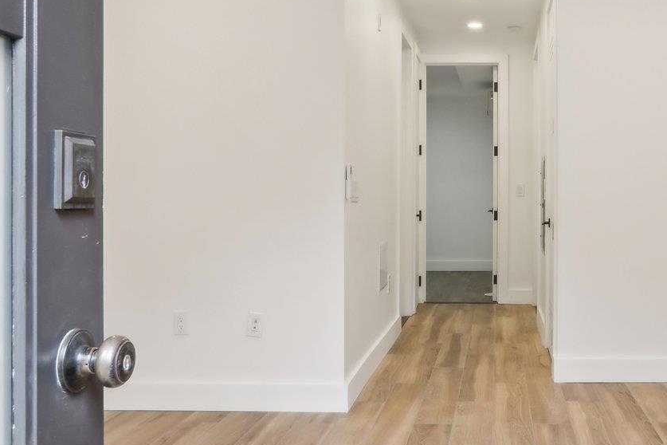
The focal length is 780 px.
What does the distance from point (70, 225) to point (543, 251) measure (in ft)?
16.6

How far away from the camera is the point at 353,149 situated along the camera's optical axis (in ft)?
13.7

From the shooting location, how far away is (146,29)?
162 inches

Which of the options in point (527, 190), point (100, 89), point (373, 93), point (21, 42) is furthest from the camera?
point (527, 190)

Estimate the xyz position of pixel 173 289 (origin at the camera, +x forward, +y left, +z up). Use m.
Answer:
(4.16, 0.77, -0.33)

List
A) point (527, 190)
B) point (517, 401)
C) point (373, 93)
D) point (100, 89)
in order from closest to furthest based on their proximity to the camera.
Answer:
point (100, 89) < point (517, 401) < point (373, 93) < point (527, 190)

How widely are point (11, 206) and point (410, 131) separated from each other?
5857mm

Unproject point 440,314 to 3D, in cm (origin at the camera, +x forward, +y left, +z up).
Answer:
(665, -94, -78)

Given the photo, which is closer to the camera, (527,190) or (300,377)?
(300,377)

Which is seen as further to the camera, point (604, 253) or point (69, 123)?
point (604, 253)

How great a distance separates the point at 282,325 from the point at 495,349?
1.80 meters

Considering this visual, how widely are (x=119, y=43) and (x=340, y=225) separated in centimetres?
143

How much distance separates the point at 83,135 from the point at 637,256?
12.8 feet

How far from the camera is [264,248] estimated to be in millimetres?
4053

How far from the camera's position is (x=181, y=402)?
4.14 meters

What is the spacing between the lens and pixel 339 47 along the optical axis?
12.8 ft

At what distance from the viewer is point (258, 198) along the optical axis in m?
4.05

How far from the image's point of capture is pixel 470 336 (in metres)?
5.69

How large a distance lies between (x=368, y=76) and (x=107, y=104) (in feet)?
4.61

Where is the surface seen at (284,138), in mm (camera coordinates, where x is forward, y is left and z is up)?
(4000, 217, 425)

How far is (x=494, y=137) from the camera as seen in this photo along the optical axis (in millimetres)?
6914

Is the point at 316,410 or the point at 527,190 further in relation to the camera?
the point at 527,190

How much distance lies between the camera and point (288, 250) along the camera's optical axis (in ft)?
13.2
